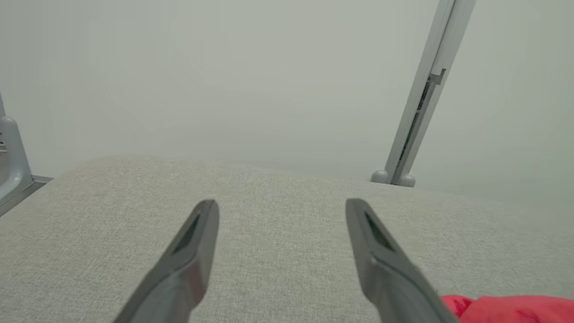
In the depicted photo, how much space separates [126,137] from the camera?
2.724 feet

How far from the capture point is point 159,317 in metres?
0.063

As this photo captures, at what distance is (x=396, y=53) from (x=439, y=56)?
0.320 ft

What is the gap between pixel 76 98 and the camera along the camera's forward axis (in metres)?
0.792

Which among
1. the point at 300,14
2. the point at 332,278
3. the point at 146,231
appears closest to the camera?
the point at 332,278

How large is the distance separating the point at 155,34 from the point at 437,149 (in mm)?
714

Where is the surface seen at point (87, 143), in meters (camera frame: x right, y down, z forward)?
(-0.527, -0.047, 0.845)

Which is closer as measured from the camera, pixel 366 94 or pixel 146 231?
pixel 146 231

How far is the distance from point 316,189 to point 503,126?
1.962 feet

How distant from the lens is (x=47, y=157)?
0.870 metres

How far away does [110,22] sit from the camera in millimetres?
711

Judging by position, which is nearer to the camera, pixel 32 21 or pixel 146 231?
pixel 146 231

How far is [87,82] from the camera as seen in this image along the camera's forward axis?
0.773 meters

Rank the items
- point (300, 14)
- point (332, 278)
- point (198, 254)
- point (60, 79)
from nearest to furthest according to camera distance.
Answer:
point (198, 254), point (332, 278), point (300, 14), point (60, 79)

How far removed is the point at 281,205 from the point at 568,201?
90.3cm

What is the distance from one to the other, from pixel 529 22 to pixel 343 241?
2.225 feet

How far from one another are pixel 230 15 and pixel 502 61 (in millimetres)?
599

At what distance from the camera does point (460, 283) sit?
0.946 feet

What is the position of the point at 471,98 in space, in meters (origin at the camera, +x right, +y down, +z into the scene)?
(0.427, -0.145, 0.742)

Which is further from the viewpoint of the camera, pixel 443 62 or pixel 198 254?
pixel 443 62

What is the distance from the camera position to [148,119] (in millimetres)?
805

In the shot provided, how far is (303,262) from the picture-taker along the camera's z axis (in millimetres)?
291

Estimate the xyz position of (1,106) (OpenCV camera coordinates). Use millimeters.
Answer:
(-712, -138, 788)
